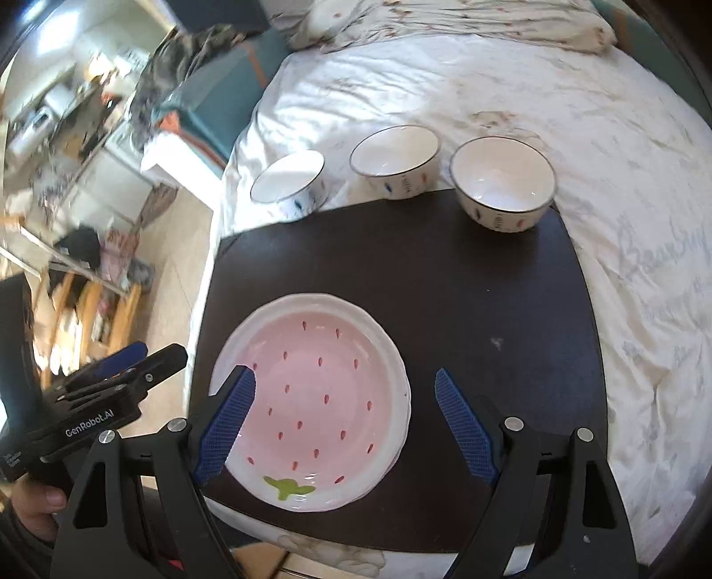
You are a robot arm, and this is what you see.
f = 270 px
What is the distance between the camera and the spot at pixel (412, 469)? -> 201 mm.
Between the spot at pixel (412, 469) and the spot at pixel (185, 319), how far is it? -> 1195 mm.
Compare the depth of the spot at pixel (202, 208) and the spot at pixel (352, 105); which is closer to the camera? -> The spot at pixel (352, 105).
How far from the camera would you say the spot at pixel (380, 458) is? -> 179 mm.
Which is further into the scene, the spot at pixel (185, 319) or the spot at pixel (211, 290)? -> The spot at pixel (185, 319).
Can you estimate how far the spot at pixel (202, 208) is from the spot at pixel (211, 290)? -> 1355 mm.
